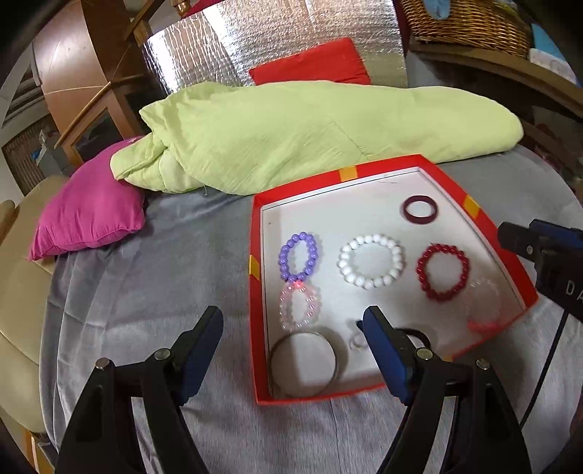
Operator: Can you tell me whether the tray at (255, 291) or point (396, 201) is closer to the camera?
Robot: I'd say the tray at (255, 291).
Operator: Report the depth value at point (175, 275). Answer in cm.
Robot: The depth is 30.4 centimeters.
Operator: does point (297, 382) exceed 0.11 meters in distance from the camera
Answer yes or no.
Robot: yes
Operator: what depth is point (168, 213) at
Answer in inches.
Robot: 16.7 inches, roughly.
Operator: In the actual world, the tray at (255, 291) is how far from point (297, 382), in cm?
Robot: It's about 9.7 centimeters.
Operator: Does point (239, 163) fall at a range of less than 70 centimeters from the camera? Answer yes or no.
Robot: yes
